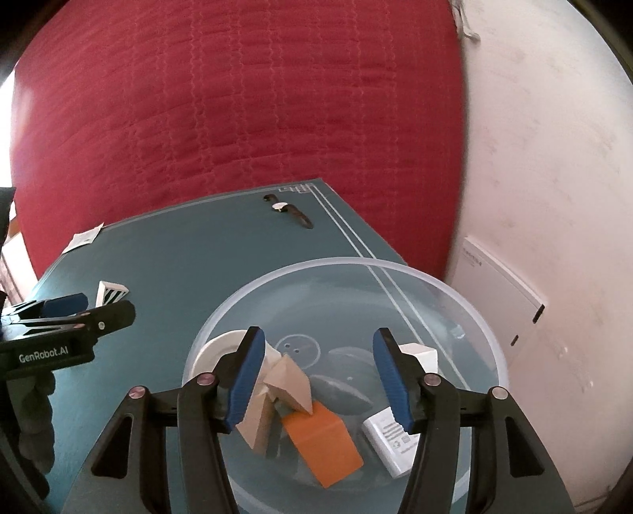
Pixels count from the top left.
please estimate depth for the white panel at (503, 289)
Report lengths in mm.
592 mm.
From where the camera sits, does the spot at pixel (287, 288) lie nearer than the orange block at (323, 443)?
No.
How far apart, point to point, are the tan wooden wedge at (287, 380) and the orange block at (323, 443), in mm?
45 mm.
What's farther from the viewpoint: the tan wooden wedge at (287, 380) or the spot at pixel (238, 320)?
The spot at pixel (238, 320).
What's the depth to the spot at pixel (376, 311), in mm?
220 mm.
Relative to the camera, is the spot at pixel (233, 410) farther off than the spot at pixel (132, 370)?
No.
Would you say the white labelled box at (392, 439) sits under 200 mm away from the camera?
Yes.
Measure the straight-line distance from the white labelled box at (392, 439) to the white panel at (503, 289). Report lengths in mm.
721 mm.
